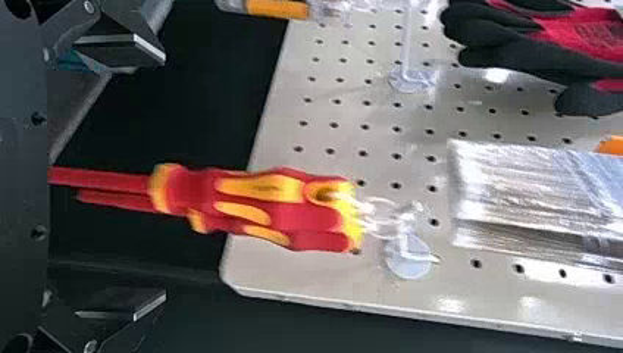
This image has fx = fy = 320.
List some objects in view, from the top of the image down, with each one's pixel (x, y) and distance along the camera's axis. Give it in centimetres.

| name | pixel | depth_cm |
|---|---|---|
| black red glove | [579, 49] | 23.5 |
| clear plastic hook | [404, 78] | 31.6 |
| white pegboard | [331, 108] | 30.9 |
| clear plastic package | [566, 206] | 13.5 |
| orange handled tool | [293, 209] | 15.0 |

